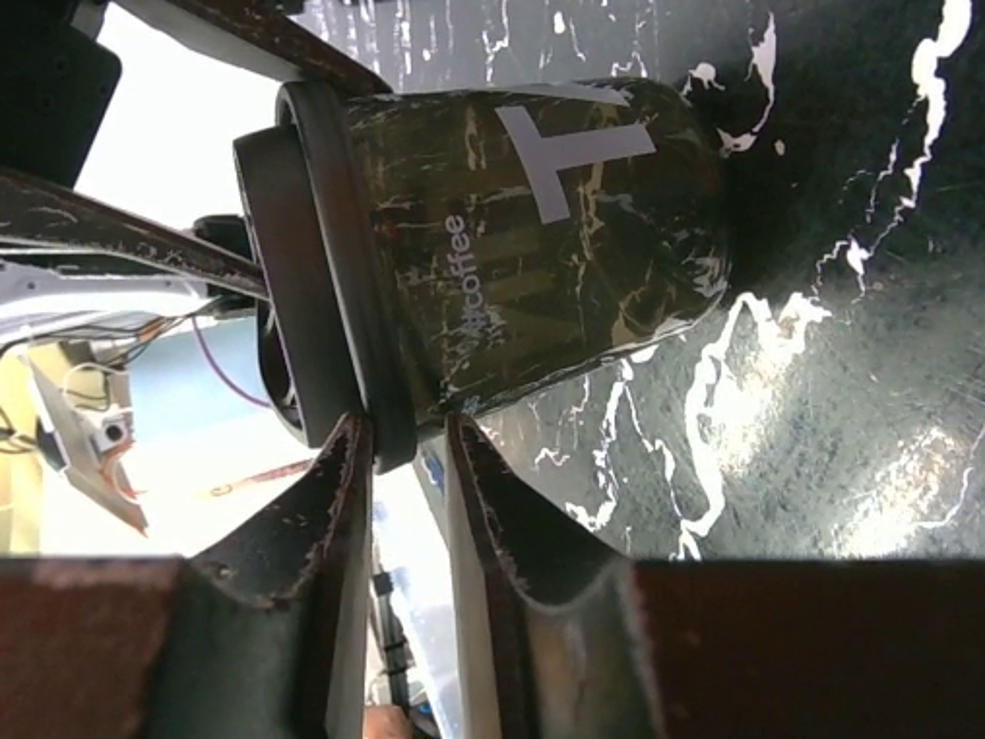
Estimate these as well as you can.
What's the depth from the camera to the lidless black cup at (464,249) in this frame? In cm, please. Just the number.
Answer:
14.3
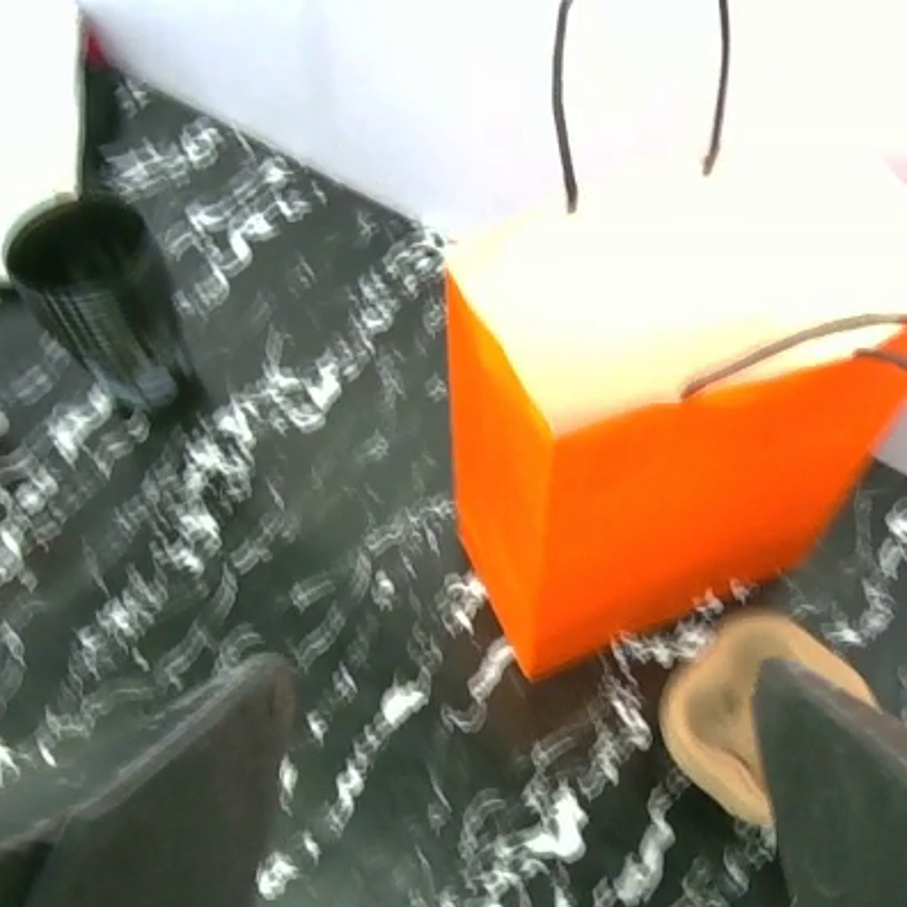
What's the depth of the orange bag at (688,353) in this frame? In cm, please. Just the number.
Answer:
35.9
